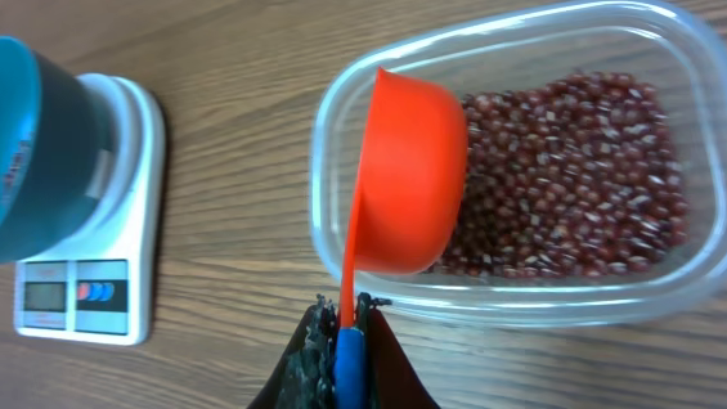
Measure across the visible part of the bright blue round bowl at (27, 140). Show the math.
Physical span ≈ 14.1 cm
Edges: (27, 46), (27, 256)
Apparent span = 256 − 46 = 210 px
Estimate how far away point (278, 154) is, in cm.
29.6
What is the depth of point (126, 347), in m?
0.320
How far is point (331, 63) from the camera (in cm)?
29.4
